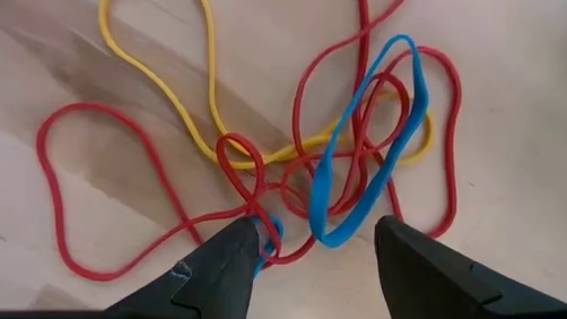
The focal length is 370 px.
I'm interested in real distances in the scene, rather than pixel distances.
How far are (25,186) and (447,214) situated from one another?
164 millimetres

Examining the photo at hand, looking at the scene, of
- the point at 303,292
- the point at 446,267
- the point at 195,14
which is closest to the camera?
the point at 446,267

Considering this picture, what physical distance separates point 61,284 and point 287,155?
10.2 centimetres

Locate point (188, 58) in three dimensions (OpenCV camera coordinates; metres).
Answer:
(-0.034, -0.036, 0.132)

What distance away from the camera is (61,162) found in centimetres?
13.5

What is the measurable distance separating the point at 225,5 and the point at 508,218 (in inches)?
5.55

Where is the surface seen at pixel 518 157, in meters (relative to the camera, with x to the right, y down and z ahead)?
(0.096, -0.001, 0.148)

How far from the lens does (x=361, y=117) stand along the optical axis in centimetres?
13.9

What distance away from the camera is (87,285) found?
144 mm

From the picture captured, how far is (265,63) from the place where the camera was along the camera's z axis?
5.30 inches

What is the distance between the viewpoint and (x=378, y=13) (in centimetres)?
13.4

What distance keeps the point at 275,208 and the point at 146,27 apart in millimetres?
80

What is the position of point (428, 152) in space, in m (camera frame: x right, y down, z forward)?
(0.057, -0.003, 0.144)

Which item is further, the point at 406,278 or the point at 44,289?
the point at 44,289

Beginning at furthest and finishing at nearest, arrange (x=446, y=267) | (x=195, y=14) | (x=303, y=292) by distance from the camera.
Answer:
(x=303, y=292) → (x=195, y=14) → (x=446, y=267)

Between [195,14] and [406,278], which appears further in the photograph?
[195,14]

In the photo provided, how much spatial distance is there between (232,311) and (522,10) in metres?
0.147

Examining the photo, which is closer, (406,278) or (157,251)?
(406,278)

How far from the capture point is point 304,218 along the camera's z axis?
145 millimetres

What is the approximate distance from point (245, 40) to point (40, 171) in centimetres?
8.9

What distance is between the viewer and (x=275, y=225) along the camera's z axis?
0.143 meters

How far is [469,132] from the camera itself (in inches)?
5.68

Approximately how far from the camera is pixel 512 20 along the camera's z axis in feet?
0.454
